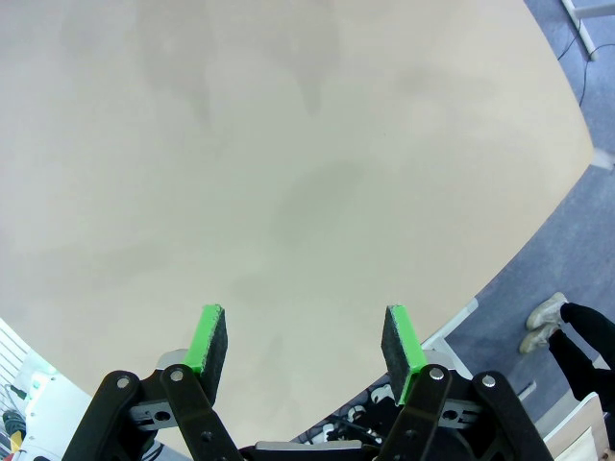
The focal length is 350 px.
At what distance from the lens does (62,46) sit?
0.19m

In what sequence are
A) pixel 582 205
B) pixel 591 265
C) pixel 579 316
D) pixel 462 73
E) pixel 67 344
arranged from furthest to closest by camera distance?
pixel 591 265
pixel 582 205
pixel 579 316
pixel 67 344
pixel 462 73

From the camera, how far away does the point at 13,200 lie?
0.727 feet

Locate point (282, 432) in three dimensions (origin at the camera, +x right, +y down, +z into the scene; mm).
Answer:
(-30, 215, 340)

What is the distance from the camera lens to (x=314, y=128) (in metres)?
0.25

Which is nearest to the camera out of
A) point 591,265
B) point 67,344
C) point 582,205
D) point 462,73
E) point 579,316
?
point 462,73

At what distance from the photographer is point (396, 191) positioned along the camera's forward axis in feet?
0.90

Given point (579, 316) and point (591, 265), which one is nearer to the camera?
point (579, 316)

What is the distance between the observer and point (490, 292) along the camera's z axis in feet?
4.54

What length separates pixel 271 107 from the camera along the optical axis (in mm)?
238

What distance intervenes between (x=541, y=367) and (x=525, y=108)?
2053mm

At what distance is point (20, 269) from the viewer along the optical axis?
0.24m

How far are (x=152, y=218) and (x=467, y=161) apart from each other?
265 mm

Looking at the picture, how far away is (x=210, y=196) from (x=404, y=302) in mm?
193

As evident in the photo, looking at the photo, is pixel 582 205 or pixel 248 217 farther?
pixel 582 205

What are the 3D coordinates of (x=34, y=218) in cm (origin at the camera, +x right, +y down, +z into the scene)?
(-23.6, -1.7, 23.0)

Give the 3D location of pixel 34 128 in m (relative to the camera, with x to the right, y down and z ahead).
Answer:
(-0.224, -0.089, 0.208)

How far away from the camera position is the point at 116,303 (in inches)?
10.46

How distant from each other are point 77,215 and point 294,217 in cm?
18.0

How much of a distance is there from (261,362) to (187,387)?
0.23 m

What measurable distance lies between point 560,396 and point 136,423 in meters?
2.80

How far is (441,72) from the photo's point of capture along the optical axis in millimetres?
247

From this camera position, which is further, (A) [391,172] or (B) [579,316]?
(B) [579,316]
